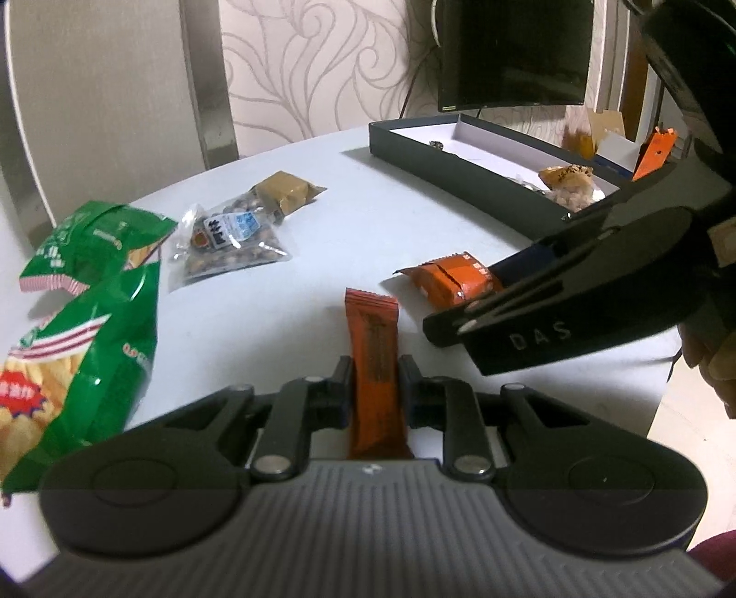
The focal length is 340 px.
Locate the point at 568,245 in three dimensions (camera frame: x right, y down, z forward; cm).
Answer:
(11.1, -2.1, 17.2)

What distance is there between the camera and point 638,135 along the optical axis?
2219 millimetres

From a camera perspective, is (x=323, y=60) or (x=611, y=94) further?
(x=611, y=94)

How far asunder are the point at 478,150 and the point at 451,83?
336 mm

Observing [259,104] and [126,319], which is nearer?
[126,319]

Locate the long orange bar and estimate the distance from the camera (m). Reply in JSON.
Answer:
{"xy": [375, 364], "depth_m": 0.157}

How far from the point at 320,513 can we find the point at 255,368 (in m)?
0.14

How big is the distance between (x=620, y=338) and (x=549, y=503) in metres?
0.05

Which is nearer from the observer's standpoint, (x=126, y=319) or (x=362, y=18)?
(x=126, y=319)

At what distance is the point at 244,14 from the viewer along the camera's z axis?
0.41 m

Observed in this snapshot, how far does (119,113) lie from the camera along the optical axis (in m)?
0.35

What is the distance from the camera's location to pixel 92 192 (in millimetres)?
378

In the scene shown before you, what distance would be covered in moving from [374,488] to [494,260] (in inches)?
8.86

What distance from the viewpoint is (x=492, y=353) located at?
10.8 centimetres

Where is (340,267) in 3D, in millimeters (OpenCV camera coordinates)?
(-24, -12, 247)

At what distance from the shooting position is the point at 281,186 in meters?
0.30

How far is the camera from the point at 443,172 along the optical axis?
1.092 ft

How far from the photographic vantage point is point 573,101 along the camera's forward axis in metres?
1.05
